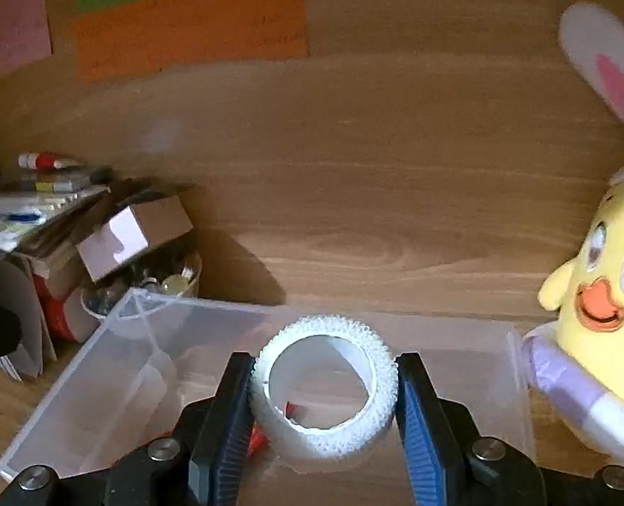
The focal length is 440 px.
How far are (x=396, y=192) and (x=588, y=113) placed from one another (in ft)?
0.504

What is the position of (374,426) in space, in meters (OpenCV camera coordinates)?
(0.015, 0.041, 0.098)

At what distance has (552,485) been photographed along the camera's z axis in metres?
0.068

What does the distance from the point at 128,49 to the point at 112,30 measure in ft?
0.079

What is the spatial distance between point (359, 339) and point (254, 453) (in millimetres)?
189

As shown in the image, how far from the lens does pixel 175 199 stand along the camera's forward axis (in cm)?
36.6

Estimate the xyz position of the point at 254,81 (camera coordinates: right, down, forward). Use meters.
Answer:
(-0.042, -0.124, 0.301)

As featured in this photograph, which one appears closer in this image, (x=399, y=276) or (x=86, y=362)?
(x=86, y=362)

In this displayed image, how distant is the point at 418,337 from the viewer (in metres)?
0.255

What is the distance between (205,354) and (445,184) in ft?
0.698

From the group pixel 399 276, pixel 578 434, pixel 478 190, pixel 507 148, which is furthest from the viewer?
pixel 399 276

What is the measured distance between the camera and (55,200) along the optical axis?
0.995 feet

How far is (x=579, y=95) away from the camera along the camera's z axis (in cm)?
24.1

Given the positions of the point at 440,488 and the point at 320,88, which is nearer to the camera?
the point at 440,488

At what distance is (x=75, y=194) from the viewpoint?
31.6 cm

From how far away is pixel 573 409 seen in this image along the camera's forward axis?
0.603ft

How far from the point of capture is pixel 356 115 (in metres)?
0.296

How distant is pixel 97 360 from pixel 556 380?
0.891ft

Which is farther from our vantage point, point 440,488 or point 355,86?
point 355,86

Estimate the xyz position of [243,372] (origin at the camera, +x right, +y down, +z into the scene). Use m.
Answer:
(-0.018, 0.030, 0.108)

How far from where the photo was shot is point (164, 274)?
0.343m

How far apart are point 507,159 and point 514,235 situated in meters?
0.061

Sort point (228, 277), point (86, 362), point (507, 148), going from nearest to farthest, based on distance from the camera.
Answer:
point (86, 362)
point (507, 148)
point (228, 277)
